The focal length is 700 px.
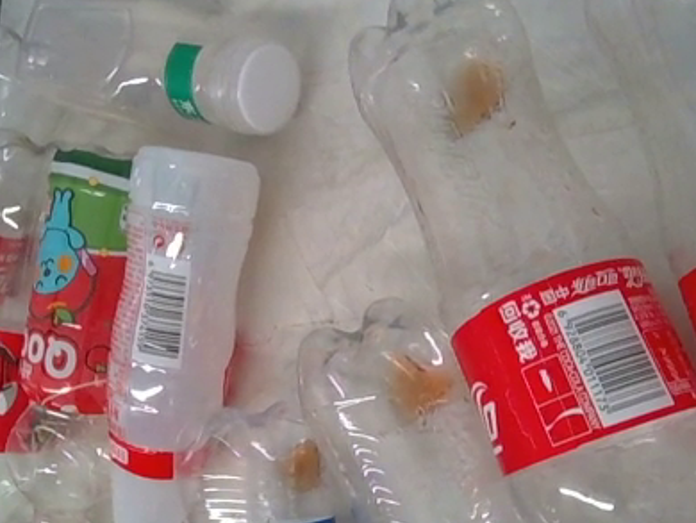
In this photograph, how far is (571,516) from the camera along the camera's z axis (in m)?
0.188

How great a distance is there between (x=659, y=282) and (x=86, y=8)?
293 mm

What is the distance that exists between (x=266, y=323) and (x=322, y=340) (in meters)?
0.079

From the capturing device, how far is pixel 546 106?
26.8 centimetres

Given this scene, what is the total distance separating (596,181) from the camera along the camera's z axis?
0.252 m

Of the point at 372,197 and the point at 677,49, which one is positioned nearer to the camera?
the point at 677,49

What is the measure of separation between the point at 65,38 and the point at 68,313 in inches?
5.62

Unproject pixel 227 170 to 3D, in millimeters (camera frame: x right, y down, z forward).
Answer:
(-50, -37, 293)

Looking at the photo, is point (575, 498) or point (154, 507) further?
point (154, 507)

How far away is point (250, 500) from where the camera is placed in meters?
0.246

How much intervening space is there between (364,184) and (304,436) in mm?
112

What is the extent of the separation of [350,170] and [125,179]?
103 mm

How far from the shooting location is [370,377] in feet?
0.768

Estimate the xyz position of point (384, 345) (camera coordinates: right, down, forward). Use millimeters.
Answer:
(13, 30, 244)

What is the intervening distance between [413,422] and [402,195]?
0.106 meters

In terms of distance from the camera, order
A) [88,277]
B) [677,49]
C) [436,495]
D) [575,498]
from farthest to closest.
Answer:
[88,277], [677,49], [436,495], [575,498]

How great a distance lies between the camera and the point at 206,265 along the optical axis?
292 mm

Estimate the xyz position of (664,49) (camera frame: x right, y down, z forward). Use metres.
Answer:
(0.108, -0.072, 0.248)

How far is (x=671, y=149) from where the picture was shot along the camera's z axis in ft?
0.789

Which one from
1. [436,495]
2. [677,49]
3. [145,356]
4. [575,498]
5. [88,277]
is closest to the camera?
[575,498]

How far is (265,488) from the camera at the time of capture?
9.83 inches

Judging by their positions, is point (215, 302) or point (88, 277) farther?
point (88, 277)

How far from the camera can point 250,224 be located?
311 millimetres
